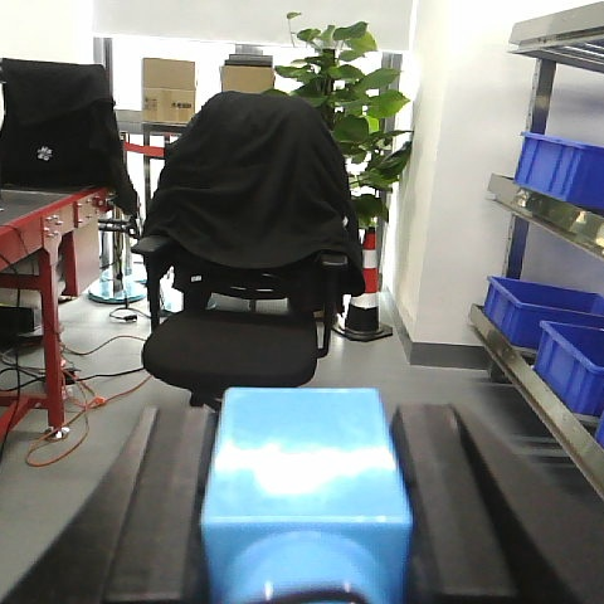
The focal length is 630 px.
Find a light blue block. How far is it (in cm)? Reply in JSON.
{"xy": [307, 472], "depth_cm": 8.7}
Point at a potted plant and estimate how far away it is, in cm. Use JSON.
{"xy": [339, 88], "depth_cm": 288.0}
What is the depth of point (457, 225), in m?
2.510
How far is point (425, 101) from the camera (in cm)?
267.1
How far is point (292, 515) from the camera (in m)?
0.080
